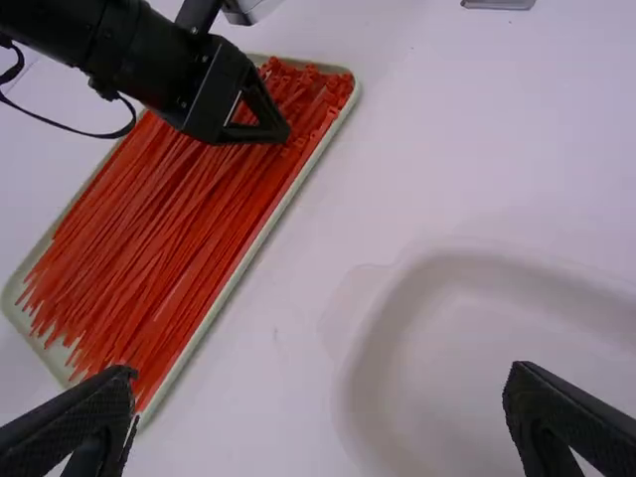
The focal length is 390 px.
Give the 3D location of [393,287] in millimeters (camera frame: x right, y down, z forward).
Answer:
(44, 26, 231)

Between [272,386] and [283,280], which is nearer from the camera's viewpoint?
[272,386]

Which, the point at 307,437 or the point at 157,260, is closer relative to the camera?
the point at 307,437

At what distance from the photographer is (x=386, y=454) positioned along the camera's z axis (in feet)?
0.730

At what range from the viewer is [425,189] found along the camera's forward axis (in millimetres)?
298

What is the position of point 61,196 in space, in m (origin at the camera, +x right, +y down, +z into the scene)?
(-0.315, -0.057, 0.472)

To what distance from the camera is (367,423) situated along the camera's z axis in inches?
9.33

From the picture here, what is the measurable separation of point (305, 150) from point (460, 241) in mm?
152

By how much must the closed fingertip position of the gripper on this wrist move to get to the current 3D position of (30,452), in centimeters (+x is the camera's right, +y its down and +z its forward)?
(-4.8, -0.1, -3.2)

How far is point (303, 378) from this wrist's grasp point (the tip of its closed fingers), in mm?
183

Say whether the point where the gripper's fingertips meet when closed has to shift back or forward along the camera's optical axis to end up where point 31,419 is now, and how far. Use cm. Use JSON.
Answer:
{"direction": "back", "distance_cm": 2.8}

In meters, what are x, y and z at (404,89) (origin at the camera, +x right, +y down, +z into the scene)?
(0.077, -0.138, 0.349)

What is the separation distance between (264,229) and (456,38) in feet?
0.813

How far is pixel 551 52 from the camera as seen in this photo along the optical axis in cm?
31.1

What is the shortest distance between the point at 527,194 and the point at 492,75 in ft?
0.393

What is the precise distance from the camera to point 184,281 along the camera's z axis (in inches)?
12.96

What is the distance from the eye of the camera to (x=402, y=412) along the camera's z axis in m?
0.233

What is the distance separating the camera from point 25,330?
0.391m

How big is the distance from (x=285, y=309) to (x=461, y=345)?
0.127 metres

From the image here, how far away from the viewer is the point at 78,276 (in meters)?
0.386

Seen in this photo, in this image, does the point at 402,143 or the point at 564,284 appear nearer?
the point at 564,284

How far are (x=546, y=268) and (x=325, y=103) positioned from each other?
0.784 ft

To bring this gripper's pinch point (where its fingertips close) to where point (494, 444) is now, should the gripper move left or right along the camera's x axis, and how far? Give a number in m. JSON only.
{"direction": "right", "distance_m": 0.095}

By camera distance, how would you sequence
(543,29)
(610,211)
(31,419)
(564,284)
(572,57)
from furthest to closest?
1. (543,29)
2. (572,57)
3. (610,211)
4. (564,284)
5. (31,419)

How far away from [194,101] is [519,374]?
0.236m

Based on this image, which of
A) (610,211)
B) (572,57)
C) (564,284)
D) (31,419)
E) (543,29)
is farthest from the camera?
(543,29)

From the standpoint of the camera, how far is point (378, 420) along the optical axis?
236mm
